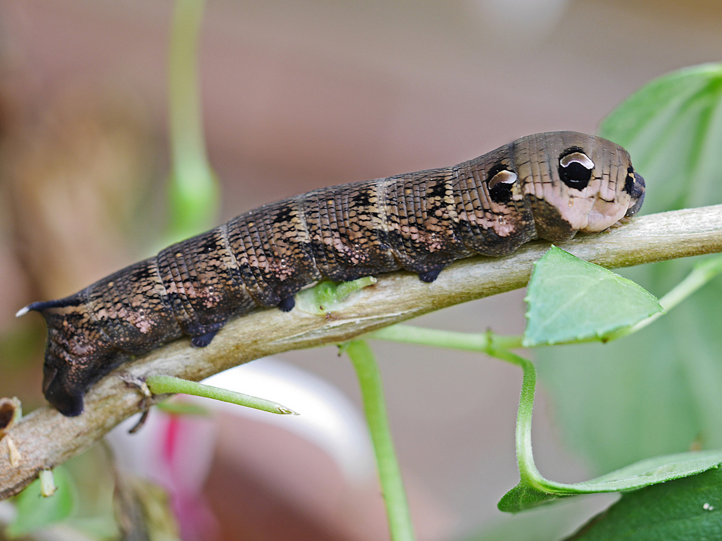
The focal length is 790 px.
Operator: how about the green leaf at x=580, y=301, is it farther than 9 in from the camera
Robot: No.
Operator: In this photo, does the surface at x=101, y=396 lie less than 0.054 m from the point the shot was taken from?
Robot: No.
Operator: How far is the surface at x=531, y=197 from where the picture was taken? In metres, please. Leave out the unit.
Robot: 0.129
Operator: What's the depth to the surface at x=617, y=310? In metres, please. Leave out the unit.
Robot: 0.092
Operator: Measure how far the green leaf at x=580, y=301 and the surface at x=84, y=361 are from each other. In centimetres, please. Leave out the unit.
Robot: 8.7
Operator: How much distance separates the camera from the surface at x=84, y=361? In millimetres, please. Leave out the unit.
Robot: 137
